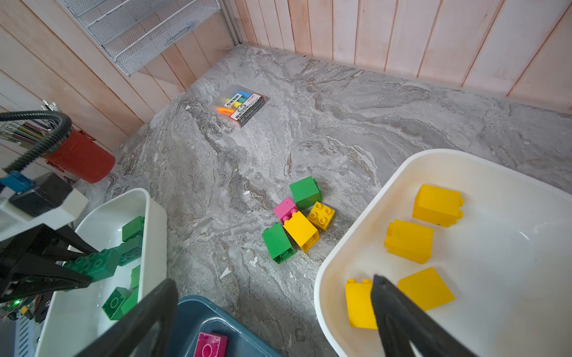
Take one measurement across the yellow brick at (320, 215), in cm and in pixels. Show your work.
Actual size ≈ 3.2 cm
Edge pixels: (311, 210), (330, 221)
Apparent size = √((330 − 311)² + (221 − 210)²) = 22 px
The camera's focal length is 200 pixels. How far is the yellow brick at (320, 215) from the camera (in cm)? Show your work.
Distance from the camera = focal length × actual size / apparent size = 200 × 3.2 / 22 = 29.1 cm
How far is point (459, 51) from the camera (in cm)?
35.1
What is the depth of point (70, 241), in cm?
26.4
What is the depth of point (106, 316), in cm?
33.0
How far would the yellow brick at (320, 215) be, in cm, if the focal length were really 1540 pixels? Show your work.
Distance from the camera = focal length × actual size / apparent size = 1540 × 3.2 / 22 = 224.0 cm
